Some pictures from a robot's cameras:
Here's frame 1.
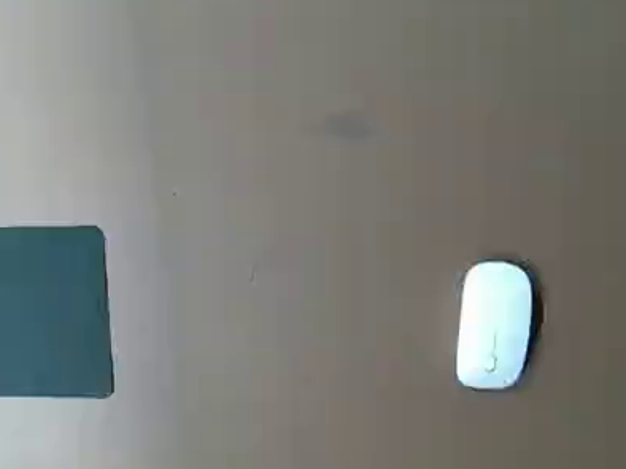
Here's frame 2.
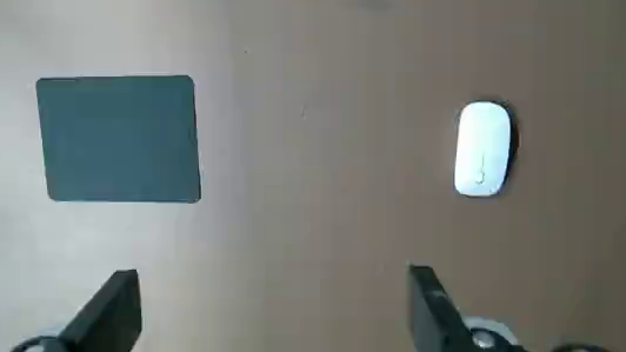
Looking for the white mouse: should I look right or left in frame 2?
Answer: Right
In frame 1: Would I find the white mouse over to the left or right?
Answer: Right
